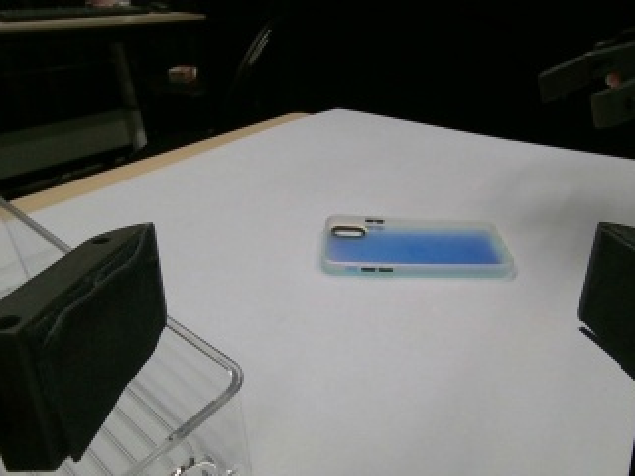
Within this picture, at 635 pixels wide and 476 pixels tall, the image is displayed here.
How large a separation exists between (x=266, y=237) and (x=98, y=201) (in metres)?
0.195

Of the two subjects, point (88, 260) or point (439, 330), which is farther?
point (439, 330)

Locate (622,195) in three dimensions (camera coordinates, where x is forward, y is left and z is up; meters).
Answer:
(0.434, -0.323, 0.045)

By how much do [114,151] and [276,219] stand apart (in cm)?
161.0

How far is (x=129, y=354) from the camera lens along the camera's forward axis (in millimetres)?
80

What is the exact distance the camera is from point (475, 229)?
1.239 ft

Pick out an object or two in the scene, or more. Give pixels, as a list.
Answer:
- box (193, 395)

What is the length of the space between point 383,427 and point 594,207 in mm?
339

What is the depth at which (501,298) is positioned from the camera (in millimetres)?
296

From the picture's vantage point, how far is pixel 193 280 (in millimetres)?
327

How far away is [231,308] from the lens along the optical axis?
0.979 feet

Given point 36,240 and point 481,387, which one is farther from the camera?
point 36,240

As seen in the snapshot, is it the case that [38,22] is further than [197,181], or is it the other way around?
[38,22]

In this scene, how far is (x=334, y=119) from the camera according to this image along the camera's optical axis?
69.6 centimetres

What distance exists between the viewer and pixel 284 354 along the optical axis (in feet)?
0.851

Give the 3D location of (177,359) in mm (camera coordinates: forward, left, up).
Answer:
(189, 60, -53)

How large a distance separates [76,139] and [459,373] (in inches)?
70.06

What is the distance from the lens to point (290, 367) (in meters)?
0.250
